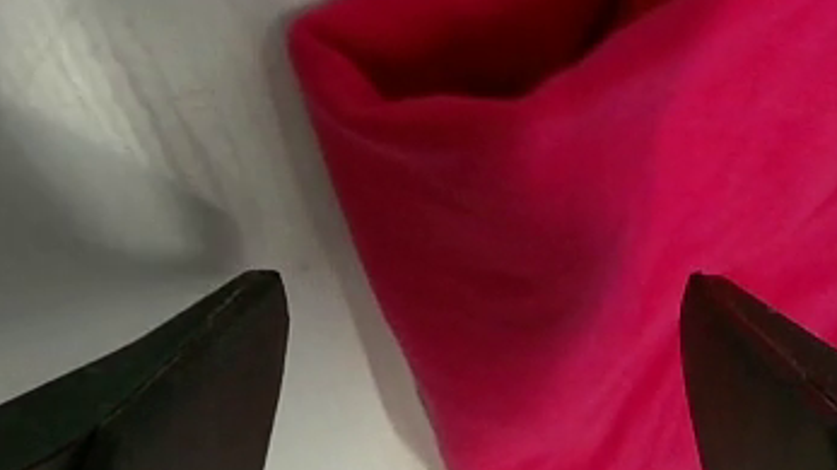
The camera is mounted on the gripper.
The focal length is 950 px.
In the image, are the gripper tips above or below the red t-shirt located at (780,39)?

Below

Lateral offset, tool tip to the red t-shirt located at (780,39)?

5.3 cm right

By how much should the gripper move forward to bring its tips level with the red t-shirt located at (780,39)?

Approximately 4.4 cm

